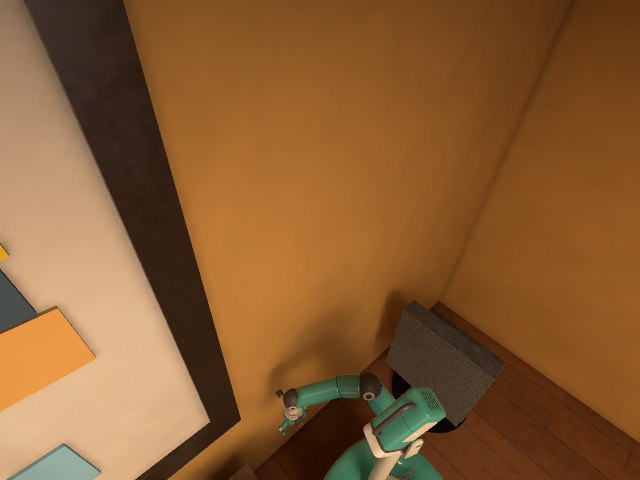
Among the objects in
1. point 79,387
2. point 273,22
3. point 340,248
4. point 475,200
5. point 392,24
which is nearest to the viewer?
point 273,22

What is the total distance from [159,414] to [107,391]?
261 mm

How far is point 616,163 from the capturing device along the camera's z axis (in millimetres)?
1774

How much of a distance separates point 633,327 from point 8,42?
2937 mm

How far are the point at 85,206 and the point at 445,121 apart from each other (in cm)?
132.7

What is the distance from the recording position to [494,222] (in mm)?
2429

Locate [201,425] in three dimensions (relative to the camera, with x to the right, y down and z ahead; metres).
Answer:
(-0.451, 0.705, 1.263)

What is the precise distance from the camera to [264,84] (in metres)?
0.74

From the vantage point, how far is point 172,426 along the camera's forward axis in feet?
3.71

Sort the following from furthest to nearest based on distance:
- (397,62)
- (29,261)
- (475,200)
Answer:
(475,200) > (397,62) > (29,261)

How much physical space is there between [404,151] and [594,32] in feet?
4.12

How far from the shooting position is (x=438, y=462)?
2.17 metres

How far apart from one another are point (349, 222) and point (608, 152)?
5.118ft

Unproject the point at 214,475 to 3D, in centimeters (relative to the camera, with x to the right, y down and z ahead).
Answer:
(-53.9, 120.2, 169.6)

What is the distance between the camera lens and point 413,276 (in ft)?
7.34

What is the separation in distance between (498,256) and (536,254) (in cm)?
26.6

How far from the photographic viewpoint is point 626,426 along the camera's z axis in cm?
233.1

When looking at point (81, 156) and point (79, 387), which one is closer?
point (81, 156)

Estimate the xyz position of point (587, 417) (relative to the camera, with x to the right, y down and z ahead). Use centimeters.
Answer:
(195.3, 129.6, 242.5)

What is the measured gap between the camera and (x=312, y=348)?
5.588 feet

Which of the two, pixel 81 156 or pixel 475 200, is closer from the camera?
pixel 81 156

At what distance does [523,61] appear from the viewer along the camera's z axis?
1.63 metres

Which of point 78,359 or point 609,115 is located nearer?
point 78,359
